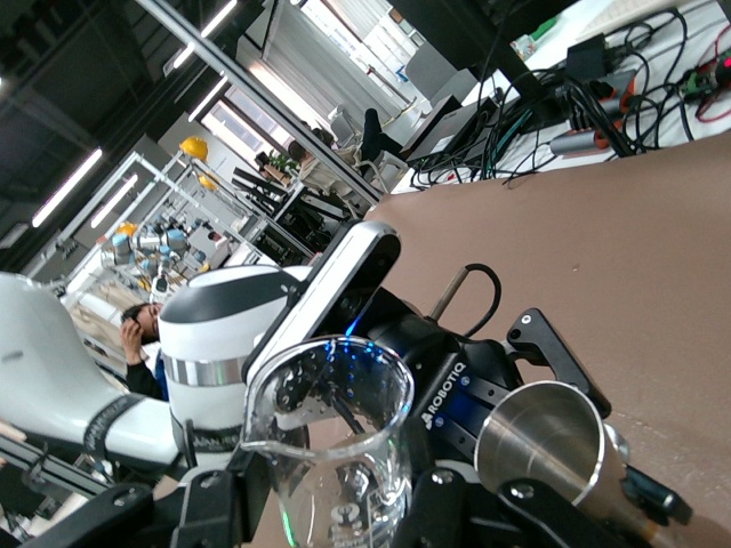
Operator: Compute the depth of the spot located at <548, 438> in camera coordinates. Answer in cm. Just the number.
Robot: 18.5
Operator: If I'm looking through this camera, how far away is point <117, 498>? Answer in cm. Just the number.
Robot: 10.5
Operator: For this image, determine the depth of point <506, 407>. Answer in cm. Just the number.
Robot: 19.5
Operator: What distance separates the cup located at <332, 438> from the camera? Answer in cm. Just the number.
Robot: 16.1
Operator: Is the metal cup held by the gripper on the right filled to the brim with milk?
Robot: No, it isn't.
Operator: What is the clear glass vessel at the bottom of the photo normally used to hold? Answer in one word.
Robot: Liquid
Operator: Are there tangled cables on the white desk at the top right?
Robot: Yes, a tangle of cables lies on the white desk.
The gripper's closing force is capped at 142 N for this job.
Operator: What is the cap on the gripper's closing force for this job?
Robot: 142 N
